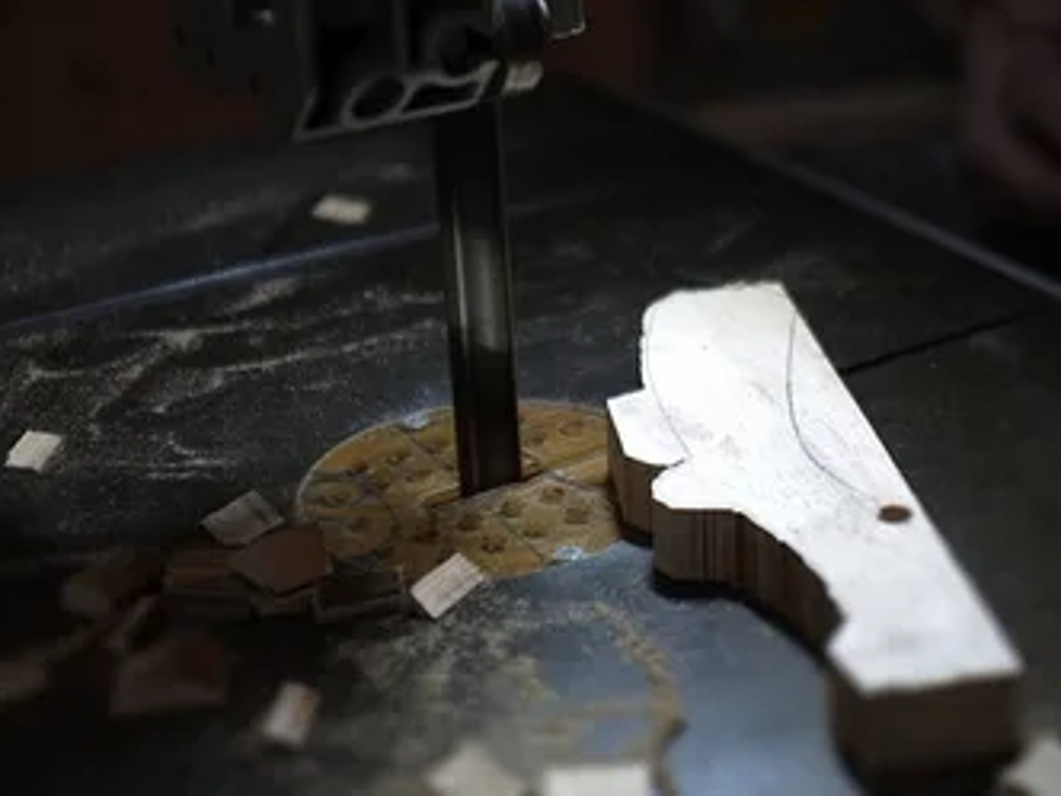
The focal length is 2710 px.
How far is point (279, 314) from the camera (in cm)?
88.5
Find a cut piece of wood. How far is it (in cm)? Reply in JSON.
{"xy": [813, 529], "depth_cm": 71.0}
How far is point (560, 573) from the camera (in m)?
0.737
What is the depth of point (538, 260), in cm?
93.0
